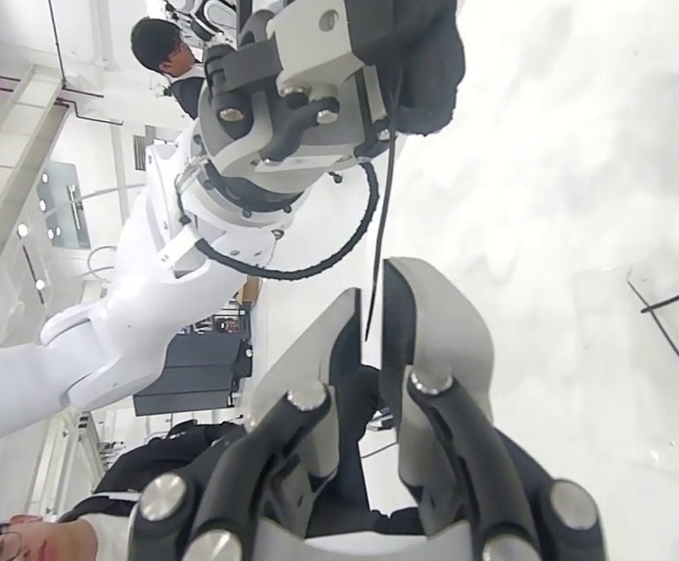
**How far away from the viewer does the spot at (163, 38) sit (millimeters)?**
1833 mm

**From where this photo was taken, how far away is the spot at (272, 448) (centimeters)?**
7.6 cm

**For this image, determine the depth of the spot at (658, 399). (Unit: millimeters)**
191 mm

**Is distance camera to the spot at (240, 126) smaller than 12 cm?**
No

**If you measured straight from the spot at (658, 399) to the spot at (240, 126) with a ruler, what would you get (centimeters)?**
23.7 cm

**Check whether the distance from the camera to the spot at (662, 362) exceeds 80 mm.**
Yes

